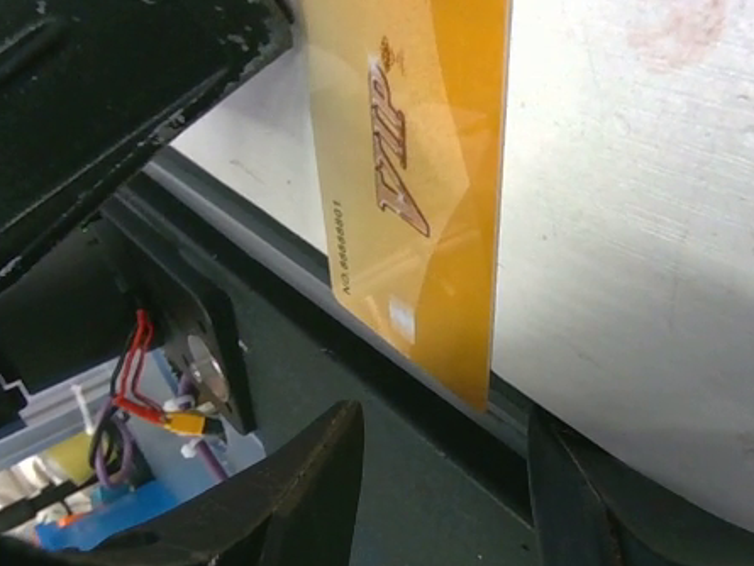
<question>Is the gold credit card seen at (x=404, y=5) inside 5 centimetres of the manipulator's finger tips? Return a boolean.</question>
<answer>False</answer>
